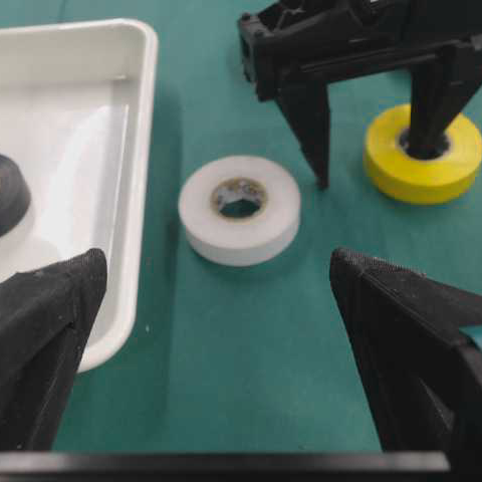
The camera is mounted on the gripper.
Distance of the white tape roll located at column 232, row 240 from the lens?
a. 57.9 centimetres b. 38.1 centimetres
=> b.
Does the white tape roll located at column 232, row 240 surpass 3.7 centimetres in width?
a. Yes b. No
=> a.
